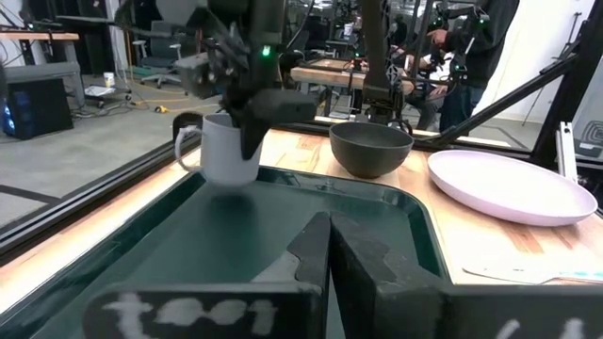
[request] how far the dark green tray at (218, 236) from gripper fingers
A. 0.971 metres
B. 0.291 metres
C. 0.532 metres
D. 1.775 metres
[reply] B
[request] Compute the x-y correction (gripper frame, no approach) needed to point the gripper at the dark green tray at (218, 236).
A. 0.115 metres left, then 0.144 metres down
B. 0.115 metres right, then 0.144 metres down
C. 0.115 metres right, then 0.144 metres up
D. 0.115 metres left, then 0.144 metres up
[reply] A
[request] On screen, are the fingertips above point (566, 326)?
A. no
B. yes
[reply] B
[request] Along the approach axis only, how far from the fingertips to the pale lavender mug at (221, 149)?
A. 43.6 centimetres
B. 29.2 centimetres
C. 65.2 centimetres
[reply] B
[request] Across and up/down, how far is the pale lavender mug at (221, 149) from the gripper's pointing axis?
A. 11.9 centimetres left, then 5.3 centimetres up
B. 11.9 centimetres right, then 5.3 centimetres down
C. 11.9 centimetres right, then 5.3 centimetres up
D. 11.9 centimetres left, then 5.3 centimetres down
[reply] D
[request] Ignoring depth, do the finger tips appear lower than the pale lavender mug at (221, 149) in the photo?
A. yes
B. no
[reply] A
